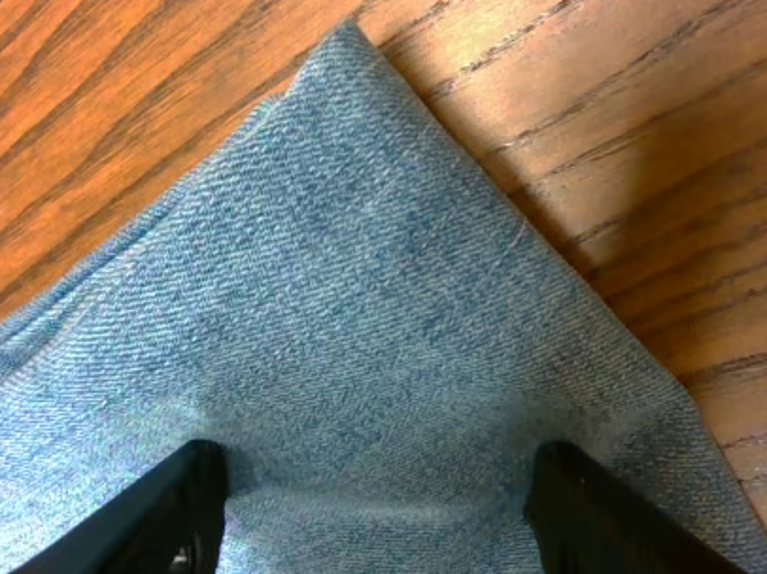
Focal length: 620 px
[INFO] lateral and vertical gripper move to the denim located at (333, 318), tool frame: left 0.7 cm; up 2.1 cm
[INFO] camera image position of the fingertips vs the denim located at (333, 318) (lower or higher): lower
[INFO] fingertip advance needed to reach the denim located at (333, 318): 1.2 cm
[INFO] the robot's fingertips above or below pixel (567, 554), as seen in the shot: above
